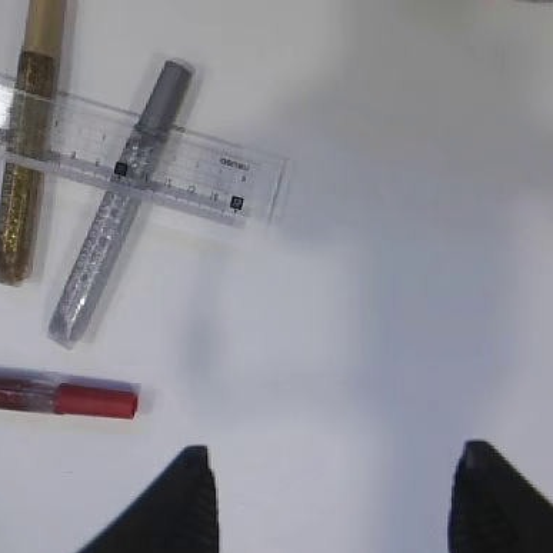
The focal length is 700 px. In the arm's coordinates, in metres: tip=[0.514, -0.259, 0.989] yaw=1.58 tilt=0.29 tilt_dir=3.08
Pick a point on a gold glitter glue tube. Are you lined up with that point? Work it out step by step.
Gold glitter glue tube: at (27, 159)
Going straight down, the gripper lands at: (314, 313)
Error right in the image ≈ -0.120 m
Error up in the image ≈ 0.067 m
Image right, in the arm's axes = (cos(yaw), sin(yaw)) = (cos(1.58), sin(1.58)) = (-0.009, 1.000)
Image up, in the arm's axes = (-sin(yaw), cos(yaw)) = (-1.000, -0.009)
Move = error right * image right + error up * image up = -0.120 * (-0.009, 1.000) + 0.067 * (-1.000, -0.009) = (-0.066, -0.121) m
Target = tip + move = (0.514, -0.259) + (-0.066, -0.121) = (0.448, -0.380) m
Length of the move = sqrt((-0.066)^2 + (-0.121)^2) = 0.138 m
Lined up (within 0.02 m)? 0.138 >= 0.02, so no
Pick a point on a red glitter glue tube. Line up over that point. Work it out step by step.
Red glitter glue tube: at (6, 387)
Going straight down, the gripper lands at: (314, 313)
Error right in the image ≈ -0.133 m
Error up in the image ≈ -0.030 m
Image right, in the arm's axes = (cos(yaw), sin(yaw)) = (cos(1.58), sin(1.58)) = (-0.009, 1.000)
Image up, in the arm's axes = (-sin(yaw), cos(yaw)) = (-1.000, -0.009)
Move = error right * image right + error up * image up = -0.133 * (-0.009, 1.000) + (-0.030) * (-1.000, -0.009) = (0.031, -0.133) m
Target = tip + move = (0.514, -0.259) + (0.031, -0.133) = (0.545, -0.392) m
Length of the move = sqrt(0.031^2 + (-0.133)^2) = 0.137 m
Lined up before the move (within 0.02 m)? 0.137 >= 0.02, so no
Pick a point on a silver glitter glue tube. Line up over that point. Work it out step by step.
Silver glitter glue tube: at (115, 222)
Going straight down, the gripper lands at: (314, 313)
Error right in the image ≈ -0.086 m
Error up in the image ≈ 0.041 m
Image right, in the arm's axes = (cos(yaw), sin(yaw)) = (cos(1.58), sin(1.58)) = (-0.009, 1.000)
Image up, in the arm's axes = (-sin(yaw), cos(yaw)) = (-1.000, -0.009)
Move = error right * image right + error up * image up = -0.086 * (-0.009, 1.000) + 0.041 * (-1.000, -0.009) = (-0.040, -0.086) m
Target = tip + move = (0.514, -0.259) + (-0.040, -0.086) = (0.474, -0.345) m
Length of the move = sqrt((-0.040)^2 + (-0.086)^2) = 0.095 m
Lined up before the move (within 0.02 m)? 0.095 >= 0.02, so no
